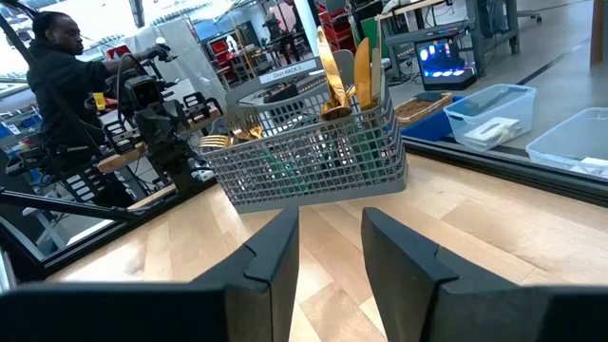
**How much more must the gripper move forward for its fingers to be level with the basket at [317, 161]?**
32.8 cm in the pointing direction.

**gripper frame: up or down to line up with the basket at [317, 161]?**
Go down.

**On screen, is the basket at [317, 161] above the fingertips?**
Yes.

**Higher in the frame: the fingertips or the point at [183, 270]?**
The fingertips are higher in the frame.

